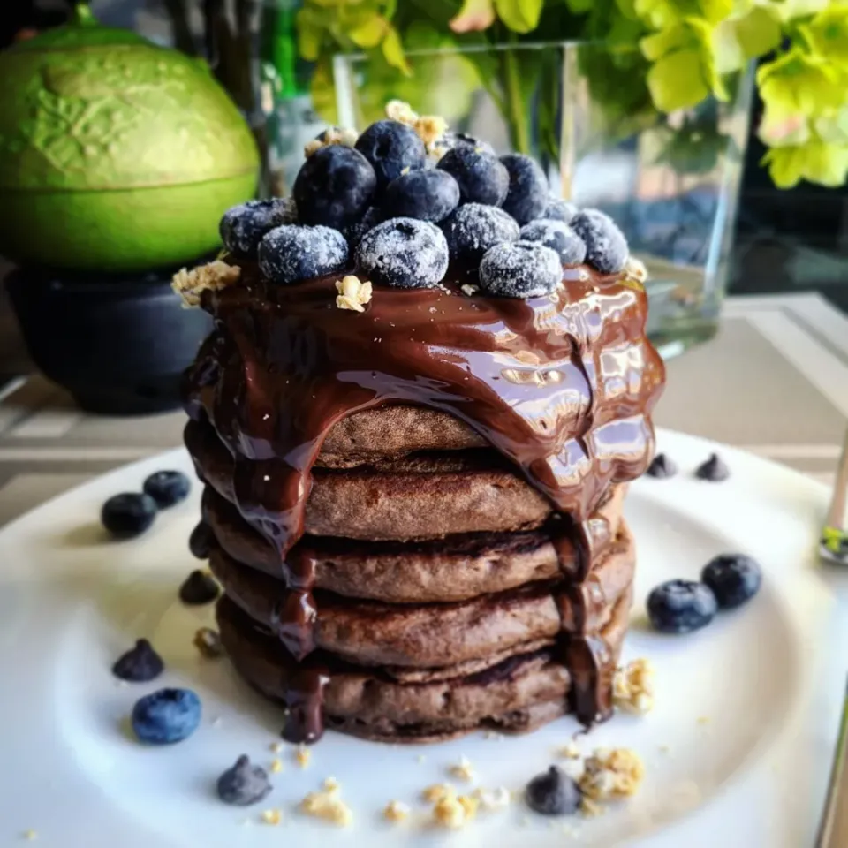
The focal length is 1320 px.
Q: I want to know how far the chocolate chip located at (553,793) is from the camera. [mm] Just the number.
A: 223
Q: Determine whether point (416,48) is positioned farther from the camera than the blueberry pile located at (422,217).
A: Yes.
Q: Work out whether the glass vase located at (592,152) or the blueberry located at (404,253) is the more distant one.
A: glass vase
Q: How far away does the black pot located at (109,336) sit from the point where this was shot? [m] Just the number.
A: 0.371
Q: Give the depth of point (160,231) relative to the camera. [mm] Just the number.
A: 364
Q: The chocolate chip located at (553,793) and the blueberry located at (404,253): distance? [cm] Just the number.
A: 9.5
